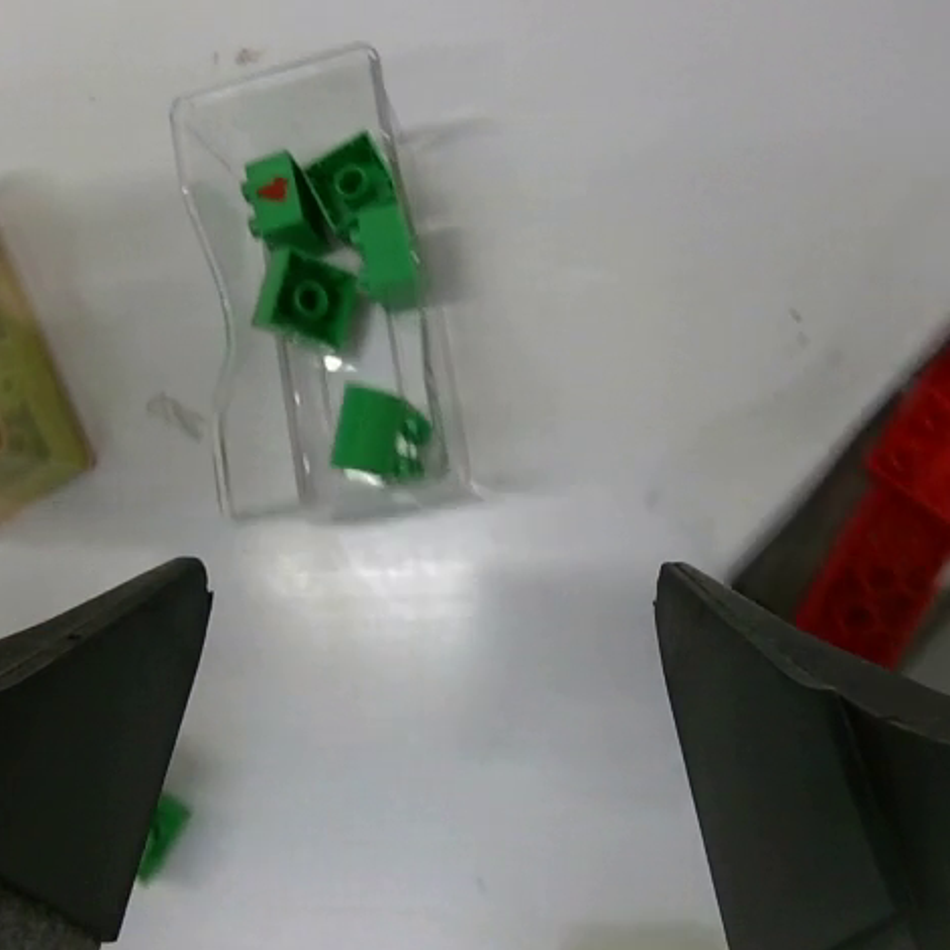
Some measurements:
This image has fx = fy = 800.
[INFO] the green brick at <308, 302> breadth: 3.7 centimeters.
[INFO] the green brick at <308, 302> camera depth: 32.0 centimeters.
